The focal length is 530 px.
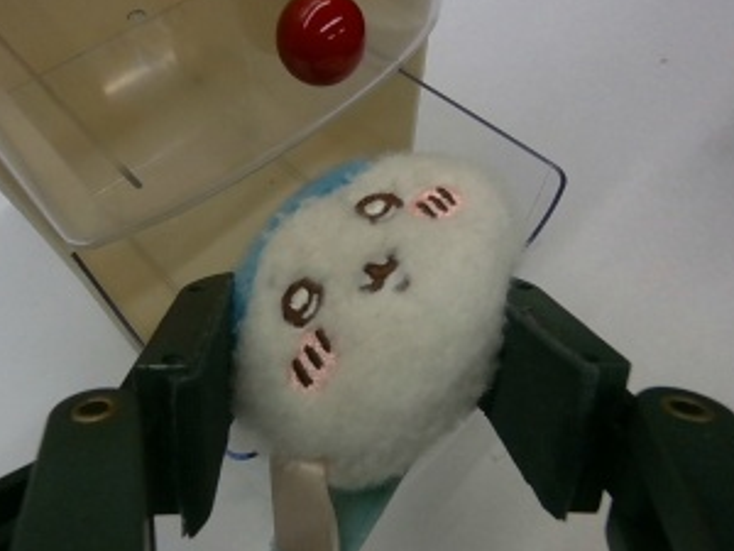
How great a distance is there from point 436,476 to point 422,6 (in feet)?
0.501

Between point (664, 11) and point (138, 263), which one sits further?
point (664, 11)

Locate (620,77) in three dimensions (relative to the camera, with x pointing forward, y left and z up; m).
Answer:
(0.312, -0.140, 0.111)

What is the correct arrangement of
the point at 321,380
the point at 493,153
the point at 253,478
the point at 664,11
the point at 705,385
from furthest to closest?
the point at 664,11, the point at 493,153, the point at 705,385, the point at 253,478, the point at 321,380

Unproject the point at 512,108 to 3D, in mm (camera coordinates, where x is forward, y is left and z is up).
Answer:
(296, -78, 90)

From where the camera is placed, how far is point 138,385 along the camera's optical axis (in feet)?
0.219

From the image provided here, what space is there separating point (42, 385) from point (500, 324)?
19.8 cm

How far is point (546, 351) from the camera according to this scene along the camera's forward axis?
7.7 cm

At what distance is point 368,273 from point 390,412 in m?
0.019

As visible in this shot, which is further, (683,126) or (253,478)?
(683,126)

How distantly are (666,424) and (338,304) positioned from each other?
0.042 m

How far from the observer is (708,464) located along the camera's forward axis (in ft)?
0.196

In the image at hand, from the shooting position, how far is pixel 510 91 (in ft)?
0.997

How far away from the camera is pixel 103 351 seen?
0.697 ft

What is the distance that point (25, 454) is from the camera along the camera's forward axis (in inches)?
7.41

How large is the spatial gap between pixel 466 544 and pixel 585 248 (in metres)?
0.137

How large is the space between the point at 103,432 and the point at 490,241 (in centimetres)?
5.7

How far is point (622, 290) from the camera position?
9.26 inches

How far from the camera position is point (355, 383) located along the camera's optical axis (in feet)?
0.232

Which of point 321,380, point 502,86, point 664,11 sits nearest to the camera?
point 321,380

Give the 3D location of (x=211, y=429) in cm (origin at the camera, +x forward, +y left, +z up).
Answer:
(7.2, 2.2, -2.2)

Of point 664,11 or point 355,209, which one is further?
point 664,11

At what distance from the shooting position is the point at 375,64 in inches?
5.51
